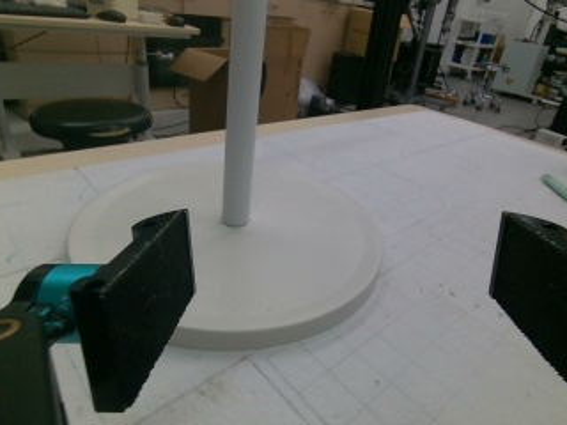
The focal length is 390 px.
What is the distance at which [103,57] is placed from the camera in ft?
6.332

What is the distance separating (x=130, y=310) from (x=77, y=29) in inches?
60.33

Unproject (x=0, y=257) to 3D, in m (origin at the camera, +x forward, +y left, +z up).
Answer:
(0.236, 0.167, -0.027)

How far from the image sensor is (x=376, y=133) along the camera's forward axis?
1.763 feet

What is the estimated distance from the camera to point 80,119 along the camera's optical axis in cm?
106.9

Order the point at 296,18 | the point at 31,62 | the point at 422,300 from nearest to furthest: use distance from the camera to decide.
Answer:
1. the point at 422,300
2. the point at 31,62
3. the point at 296,18

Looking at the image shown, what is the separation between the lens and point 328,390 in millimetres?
175

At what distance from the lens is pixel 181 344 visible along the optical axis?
189 mm

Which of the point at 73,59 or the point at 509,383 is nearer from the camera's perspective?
the point at 509,383

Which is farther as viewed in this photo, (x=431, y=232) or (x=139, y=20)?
(x=139, y=20)

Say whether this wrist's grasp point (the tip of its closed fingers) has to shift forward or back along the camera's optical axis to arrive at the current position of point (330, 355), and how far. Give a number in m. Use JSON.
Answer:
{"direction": "forward", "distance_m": 0.080}

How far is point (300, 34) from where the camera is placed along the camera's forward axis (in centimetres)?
192.8

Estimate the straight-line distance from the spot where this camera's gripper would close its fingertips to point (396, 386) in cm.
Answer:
10.7

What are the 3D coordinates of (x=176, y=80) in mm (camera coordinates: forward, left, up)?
(2752, 750, 931)

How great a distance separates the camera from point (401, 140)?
523mm

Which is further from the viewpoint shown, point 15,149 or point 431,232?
point 15,149

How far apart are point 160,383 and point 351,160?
324mm

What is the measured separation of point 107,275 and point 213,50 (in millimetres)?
2017

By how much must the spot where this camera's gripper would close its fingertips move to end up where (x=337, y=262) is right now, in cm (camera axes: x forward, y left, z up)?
(13.1, -1.9, -2.5)

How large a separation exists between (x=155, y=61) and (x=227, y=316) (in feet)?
9.011

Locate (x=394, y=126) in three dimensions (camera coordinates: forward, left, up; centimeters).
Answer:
(58.0, -17.0, 13.1)

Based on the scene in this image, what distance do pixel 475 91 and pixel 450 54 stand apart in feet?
3.315

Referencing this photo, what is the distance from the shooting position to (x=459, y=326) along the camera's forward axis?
0.218 metres

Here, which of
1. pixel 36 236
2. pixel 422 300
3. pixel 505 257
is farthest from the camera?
pixel 36 236

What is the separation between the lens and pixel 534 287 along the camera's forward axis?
3.30 inches

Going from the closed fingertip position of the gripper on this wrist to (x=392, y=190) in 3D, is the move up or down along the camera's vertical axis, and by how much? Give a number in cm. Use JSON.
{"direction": "up", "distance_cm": 2.9}

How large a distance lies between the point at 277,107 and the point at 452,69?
14.716 ft
